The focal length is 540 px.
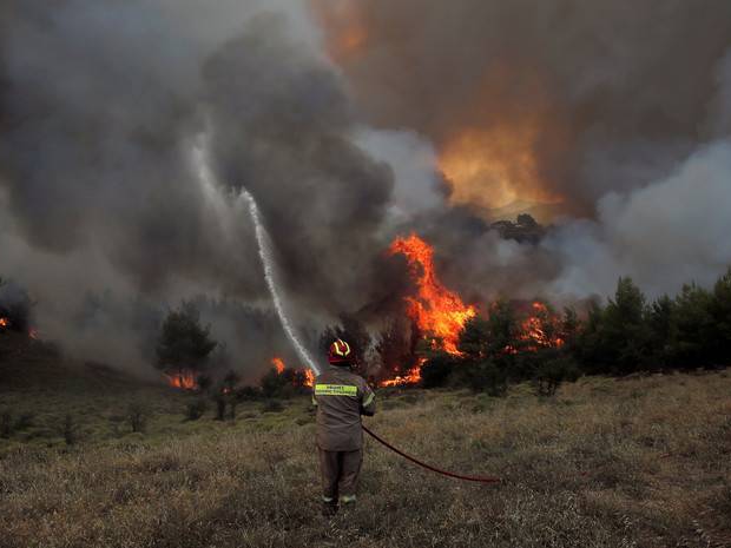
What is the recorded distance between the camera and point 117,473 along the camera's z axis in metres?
10.8

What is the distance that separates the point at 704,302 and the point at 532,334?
17049 millimetres

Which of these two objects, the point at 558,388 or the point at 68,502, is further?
the point at 558,388

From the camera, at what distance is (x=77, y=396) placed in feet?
130

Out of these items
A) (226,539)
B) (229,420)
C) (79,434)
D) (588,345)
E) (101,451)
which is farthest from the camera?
(588,345)

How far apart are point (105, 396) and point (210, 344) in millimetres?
18307

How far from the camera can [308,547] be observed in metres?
6.69

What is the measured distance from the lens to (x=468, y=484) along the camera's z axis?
9416 mm

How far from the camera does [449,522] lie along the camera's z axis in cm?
731

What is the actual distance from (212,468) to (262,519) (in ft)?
12.5

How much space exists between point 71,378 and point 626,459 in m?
47.9

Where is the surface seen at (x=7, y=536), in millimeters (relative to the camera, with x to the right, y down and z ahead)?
(-4727, 3478, 6768)

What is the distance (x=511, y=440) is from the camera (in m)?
13.2

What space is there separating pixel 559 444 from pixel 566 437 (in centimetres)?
90

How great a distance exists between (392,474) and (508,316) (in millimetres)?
47195

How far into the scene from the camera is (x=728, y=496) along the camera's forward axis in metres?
8.12

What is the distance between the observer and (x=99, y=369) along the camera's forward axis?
54.9 metres

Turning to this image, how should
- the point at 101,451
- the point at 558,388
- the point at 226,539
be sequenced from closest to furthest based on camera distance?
1. the point at 226,539
2. the point at 101,451
3. the point at 558,388

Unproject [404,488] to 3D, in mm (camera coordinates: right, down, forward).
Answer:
(644, 3607, 9084)

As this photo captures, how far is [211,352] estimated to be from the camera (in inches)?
2514

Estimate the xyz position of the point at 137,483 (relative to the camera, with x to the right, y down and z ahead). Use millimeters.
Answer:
(-4150, 3818, 9478)

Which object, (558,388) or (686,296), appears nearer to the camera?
(558,388)

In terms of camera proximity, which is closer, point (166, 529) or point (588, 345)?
point (166, 529)
